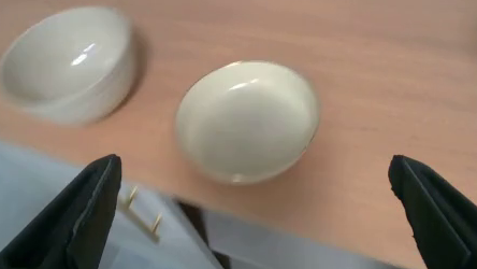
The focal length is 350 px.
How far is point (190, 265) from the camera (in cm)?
84.5
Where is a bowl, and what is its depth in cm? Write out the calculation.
Position in the image: (248, 109)
Edge pixels: (199, 169), (295, 72)
Span in pixels = sqrt((295 - 199)^2 + (169 - 72)^2) = 136 px
Real span ≈ 13.8 cm
Depth = focal length * real span / span in pixels = 350 * 13.8 / 136 = 35.5 cm
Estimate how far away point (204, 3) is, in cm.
49.5
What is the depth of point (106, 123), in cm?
39.0
